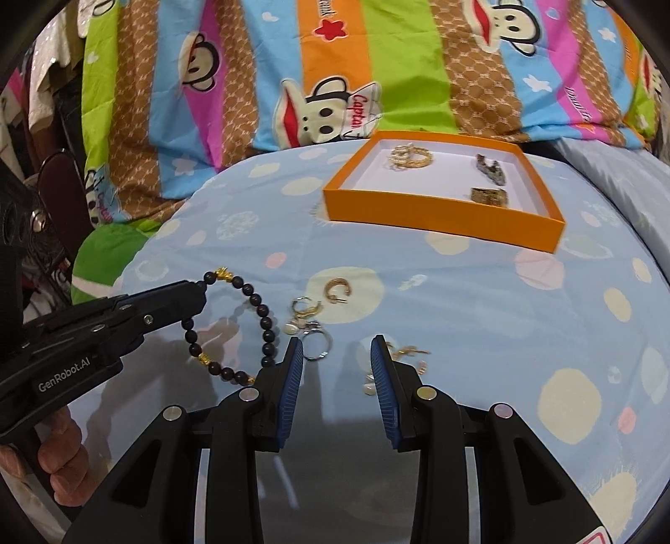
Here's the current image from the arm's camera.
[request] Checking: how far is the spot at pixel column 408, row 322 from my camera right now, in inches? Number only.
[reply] 5.8
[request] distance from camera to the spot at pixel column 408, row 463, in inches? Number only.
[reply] 3.7
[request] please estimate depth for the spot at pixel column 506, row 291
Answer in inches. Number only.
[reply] 5.7
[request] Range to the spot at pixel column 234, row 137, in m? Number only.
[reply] 0.466
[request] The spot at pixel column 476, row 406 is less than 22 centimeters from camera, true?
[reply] yep
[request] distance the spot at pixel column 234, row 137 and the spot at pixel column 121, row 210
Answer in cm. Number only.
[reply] 31.4
